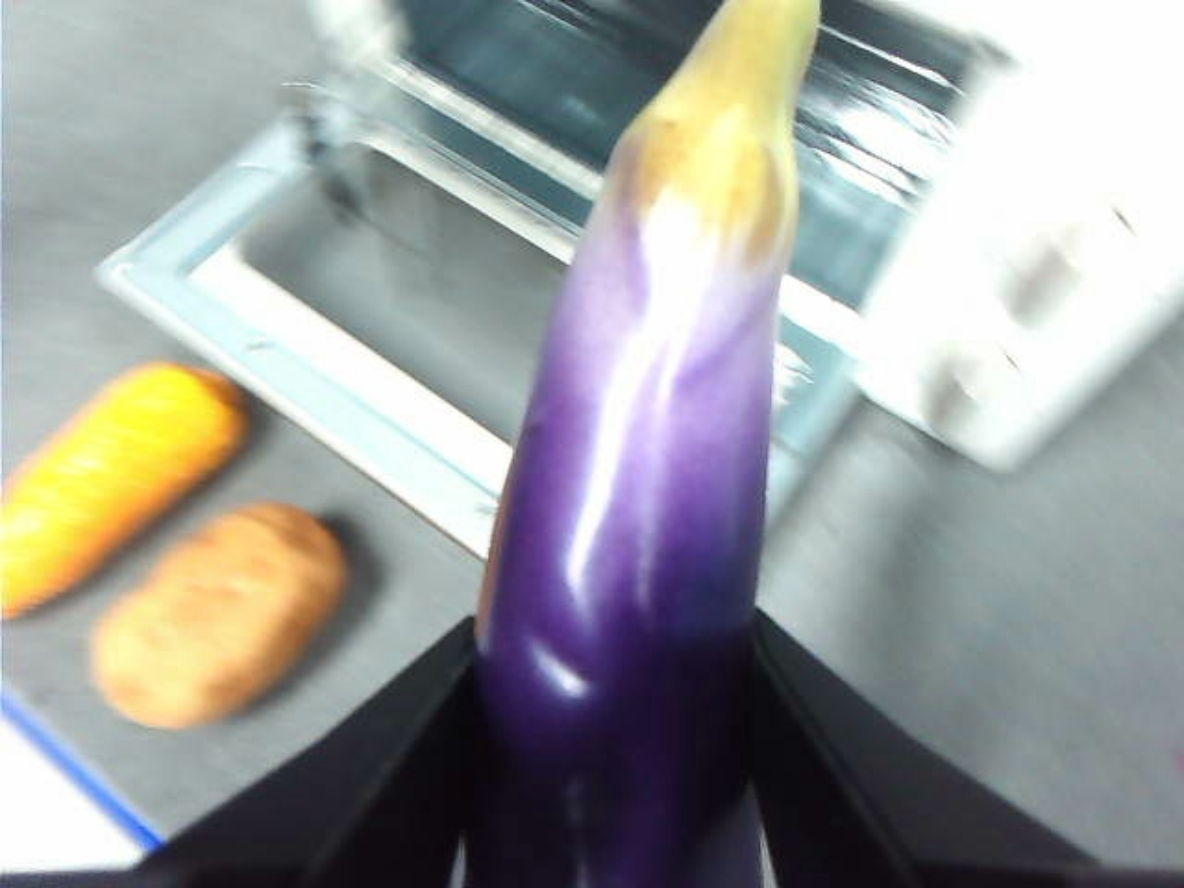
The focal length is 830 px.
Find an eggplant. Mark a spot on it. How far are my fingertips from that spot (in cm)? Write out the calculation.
Where the fingertips would meet: at (613, 641), depth: about 12.3 cm
Eggplant: at (639, 502), depth: about 8.8 cm
Ahead = object depth - fingertip depth = 8.8 - 12.3 = -3.5 cm
Right of the fingertips: about 0.2 cm
Down from the fingertips: about -2.3 cm
Distance = sqrt(ahead^2 + right^2 + down^2) = sqrt((-3.5)^2 + 0.2^2 + (-2.3)^2) = 4.2 cm
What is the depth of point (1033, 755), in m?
0.326
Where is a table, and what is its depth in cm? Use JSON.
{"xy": [150, 111], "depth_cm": 46.4}
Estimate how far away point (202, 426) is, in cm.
34.6
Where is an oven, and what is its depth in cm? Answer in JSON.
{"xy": [999, 278], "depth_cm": 26.4}
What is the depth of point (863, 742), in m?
0.083
